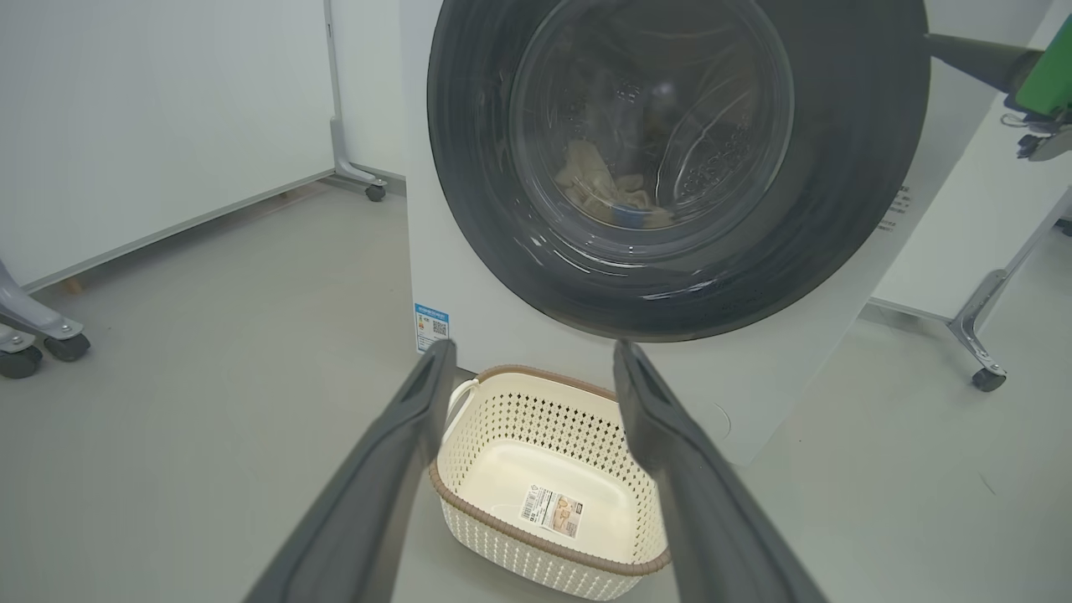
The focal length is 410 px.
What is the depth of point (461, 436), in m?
0.539
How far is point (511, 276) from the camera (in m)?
0.535
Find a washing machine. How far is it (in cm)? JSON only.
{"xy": [754, 105], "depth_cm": 40.4}
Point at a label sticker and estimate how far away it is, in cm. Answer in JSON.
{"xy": [553, 509], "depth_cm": 56.5}
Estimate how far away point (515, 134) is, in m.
0.504
